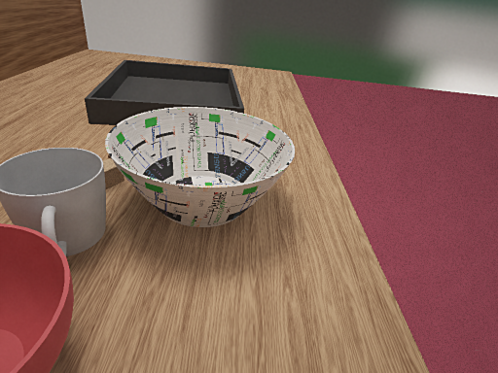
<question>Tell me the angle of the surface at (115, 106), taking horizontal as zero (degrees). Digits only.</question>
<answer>90</answer>
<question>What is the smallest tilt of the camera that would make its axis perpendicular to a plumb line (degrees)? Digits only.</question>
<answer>32</answer>
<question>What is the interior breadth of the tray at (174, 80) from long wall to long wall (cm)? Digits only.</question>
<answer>29.6</answer>
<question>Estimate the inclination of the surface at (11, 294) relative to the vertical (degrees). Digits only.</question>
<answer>45</answer>
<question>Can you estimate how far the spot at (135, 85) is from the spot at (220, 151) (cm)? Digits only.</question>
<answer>48.4</answer>
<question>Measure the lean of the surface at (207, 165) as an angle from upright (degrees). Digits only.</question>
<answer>33</answer>
